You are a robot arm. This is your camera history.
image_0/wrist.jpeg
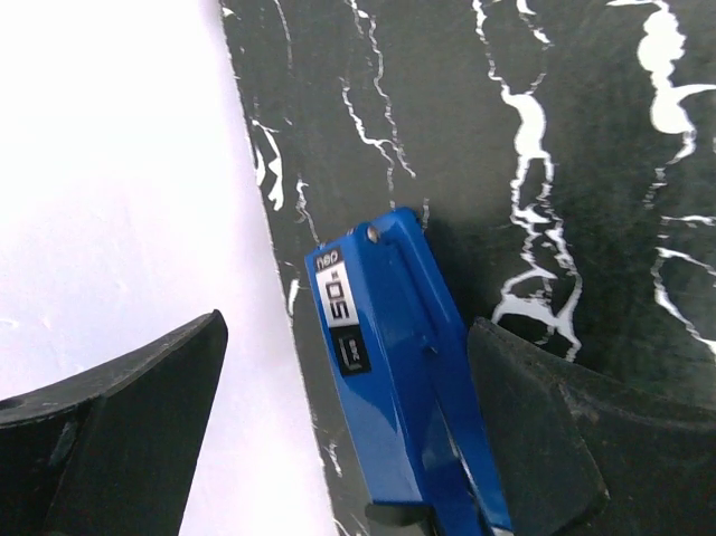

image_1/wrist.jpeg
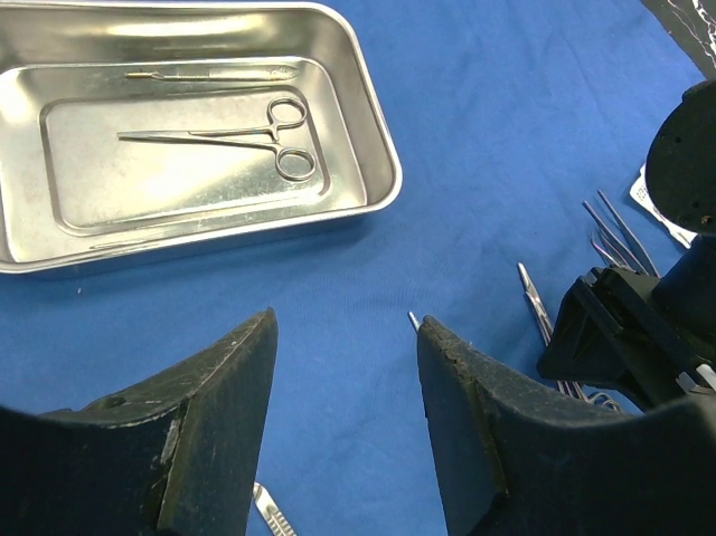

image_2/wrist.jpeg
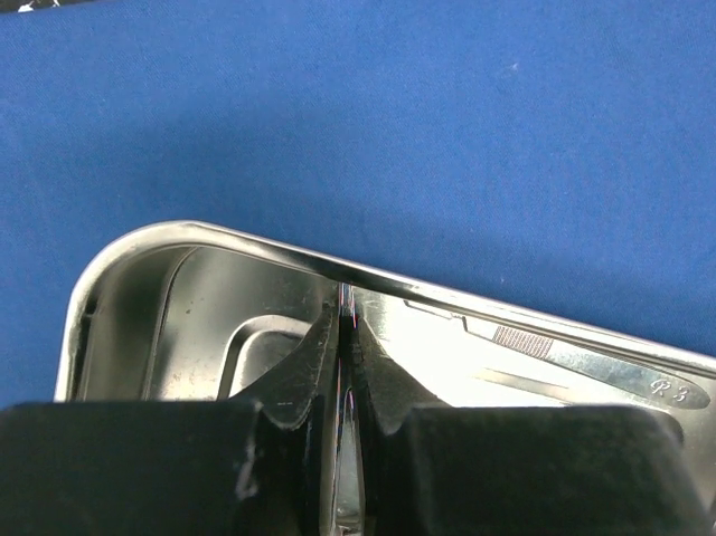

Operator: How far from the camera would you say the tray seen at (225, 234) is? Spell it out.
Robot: fourteen centimetres
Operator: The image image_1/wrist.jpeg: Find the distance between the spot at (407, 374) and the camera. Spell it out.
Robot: twenty-nine centimetres
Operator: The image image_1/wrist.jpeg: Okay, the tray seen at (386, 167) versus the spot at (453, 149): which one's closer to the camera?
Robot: the tray seen at (386, 167)
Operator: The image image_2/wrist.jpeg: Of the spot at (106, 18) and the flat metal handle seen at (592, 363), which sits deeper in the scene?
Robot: the flat metal handle seen at (592, 363)
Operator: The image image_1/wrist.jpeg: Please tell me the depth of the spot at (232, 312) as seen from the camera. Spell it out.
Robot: twenty-seven centimetres
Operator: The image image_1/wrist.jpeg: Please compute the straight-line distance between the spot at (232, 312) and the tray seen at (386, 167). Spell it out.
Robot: fourteen centimetres
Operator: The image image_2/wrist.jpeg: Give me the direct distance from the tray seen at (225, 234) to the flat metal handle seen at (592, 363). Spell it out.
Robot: fourteen centimetres
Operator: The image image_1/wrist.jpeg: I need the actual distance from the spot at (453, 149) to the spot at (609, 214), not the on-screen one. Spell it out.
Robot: sixteen centimetres
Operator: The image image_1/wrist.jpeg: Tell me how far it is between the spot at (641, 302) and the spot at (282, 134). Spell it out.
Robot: twenty-five centimetres
